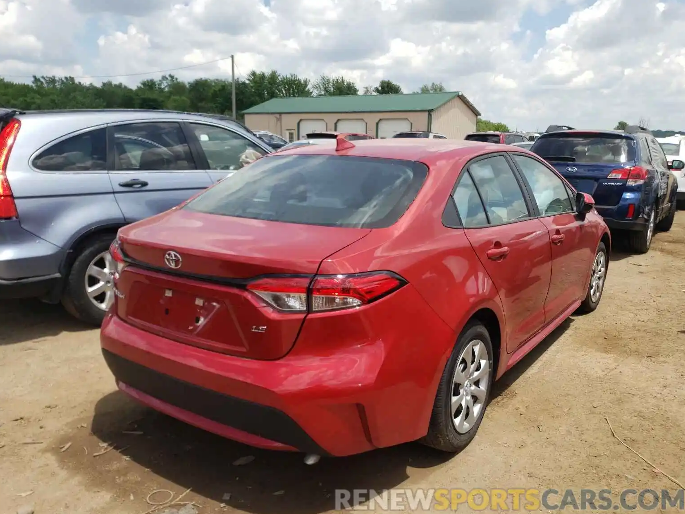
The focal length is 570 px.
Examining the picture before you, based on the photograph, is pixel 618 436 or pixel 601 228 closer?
pixel 618 436

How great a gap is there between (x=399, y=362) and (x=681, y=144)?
544 inches

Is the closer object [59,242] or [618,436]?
[618,436]

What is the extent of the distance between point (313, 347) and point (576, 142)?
6.82 metres

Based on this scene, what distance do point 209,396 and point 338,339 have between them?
63 centimetres

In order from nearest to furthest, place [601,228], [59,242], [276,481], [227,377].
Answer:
[227,377]
[276,481]
[59,242]
[601,228]

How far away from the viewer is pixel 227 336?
2468mm

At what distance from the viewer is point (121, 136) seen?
16.4ft

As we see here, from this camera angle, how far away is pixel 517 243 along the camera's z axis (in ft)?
11.4

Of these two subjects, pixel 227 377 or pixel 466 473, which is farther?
pixel 466 473

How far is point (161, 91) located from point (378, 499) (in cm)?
7748

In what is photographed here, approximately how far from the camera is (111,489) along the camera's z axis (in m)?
2.75

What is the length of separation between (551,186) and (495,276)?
5.46ft

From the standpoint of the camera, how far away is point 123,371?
287 cm

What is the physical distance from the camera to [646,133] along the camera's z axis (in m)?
9.15

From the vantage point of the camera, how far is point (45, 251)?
172 inches

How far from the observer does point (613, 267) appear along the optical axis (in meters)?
7.57

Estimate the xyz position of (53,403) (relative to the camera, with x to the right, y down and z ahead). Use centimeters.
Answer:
(-182, 92, 361)

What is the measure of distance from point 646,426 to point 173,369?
279cm

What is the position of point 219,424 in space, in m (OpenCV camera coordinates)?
(-0.55, 0.75, 2.56)

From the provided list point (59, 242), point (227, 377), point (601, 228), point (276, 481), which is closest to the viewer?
point (227, 377)

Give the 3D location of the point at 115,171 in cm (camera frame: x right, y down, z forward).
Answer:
(-193, -73, 490)

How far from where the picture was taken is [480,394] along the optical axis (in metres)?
3.19
